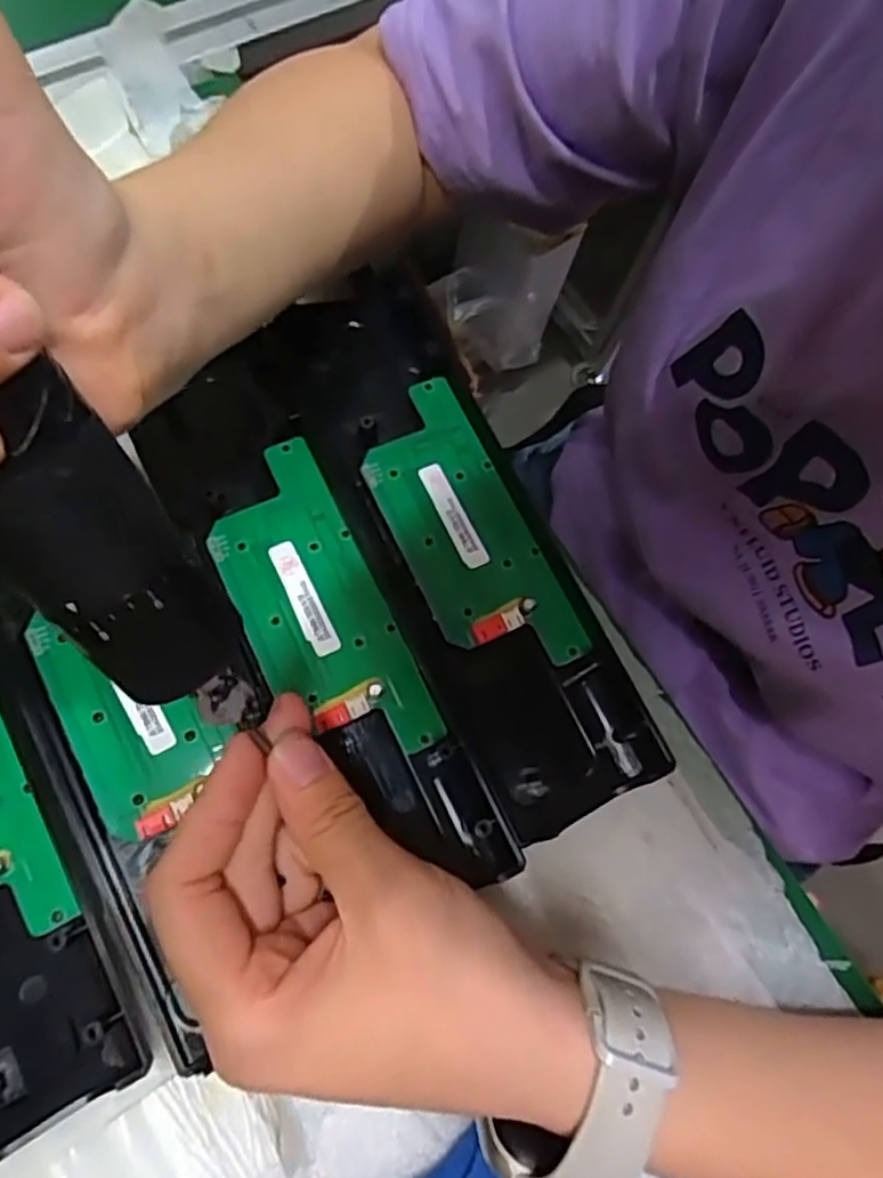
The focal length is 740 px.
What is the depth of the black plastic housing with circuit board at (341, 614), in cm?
29.4
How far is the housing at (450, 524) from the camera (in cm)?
31.8
